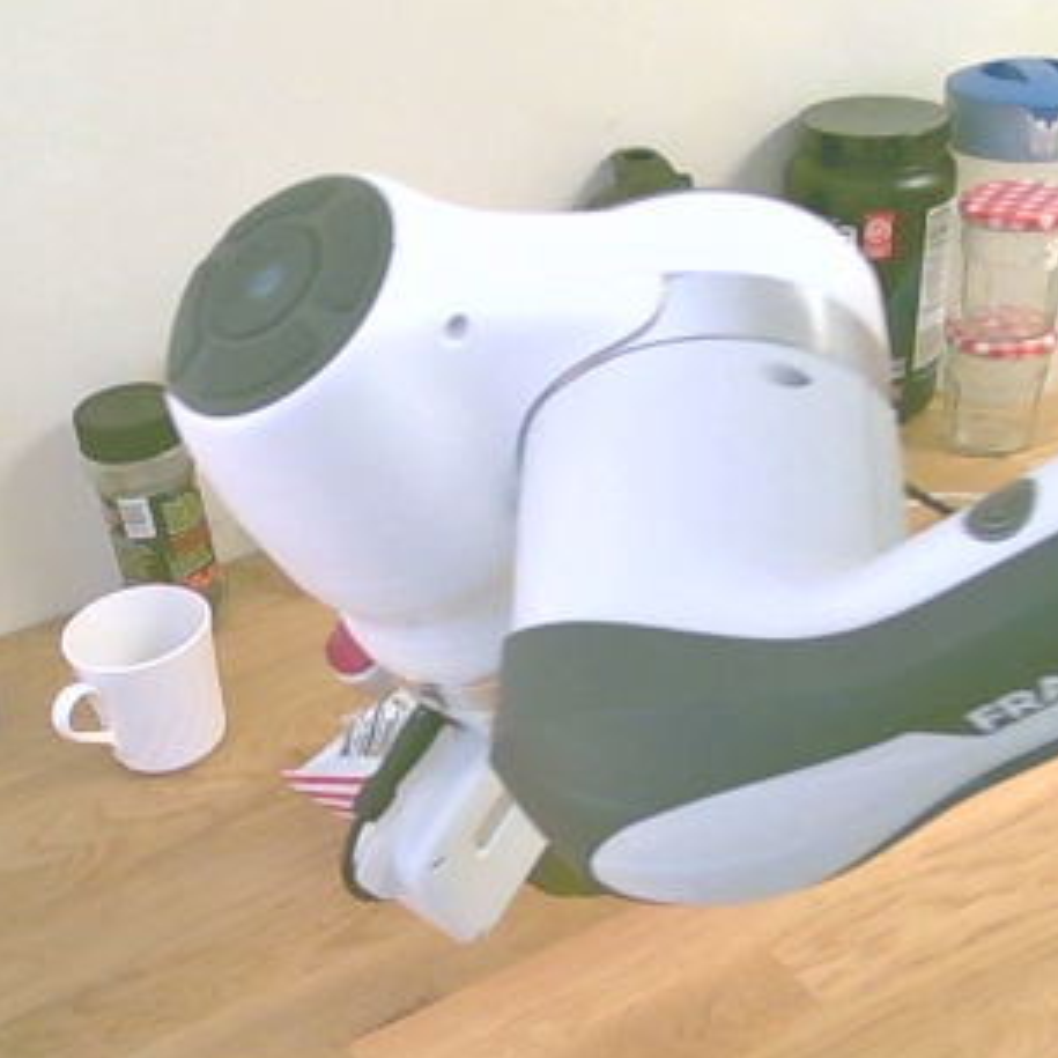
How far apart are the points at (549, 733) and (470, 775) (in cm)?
16.8
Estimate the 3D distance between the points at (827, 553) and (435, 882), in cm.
21.8
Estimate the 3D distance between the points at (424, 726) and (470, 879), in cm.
6.6
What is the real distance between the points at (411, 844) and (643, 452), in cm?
19.0
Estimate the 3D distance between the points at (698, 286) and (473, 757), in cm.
18.9
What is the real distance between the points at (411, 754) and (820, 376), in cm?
19.2
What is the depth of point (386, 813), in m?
0.449
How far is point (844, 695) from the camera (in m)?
0.262
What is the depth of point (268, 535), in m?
0.351
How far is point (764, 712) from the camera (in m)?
0.268
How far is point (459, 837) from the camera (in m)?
0.464
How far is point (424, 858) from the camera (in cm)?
45.2
